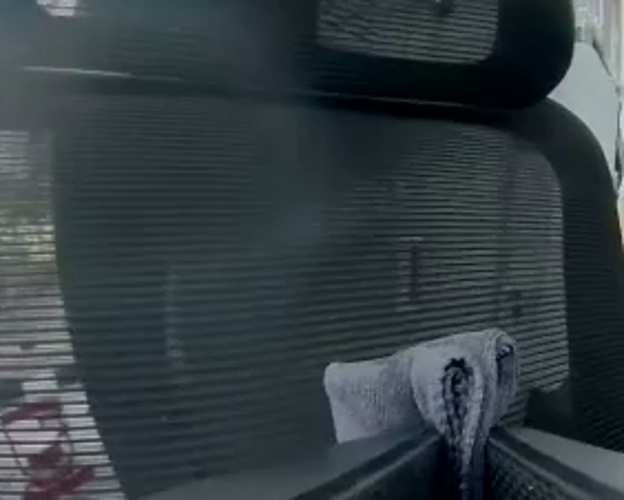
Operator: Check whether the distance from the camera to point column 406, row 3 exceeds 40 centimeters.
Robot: no
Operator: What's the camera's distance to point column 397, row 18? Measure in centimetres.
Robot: 18.4
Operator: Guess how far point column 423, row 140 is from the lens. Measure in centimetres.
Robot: 20.9
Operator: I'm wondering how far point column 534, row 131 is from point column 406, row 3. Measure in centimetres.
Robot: 13.2
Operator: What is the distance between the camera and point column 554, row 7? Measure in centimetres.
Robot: 15.1
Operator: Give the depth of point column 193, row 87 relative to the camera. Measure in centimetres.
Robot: 19.0
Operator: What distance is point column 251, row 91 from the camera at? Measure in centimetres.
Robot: 19.4
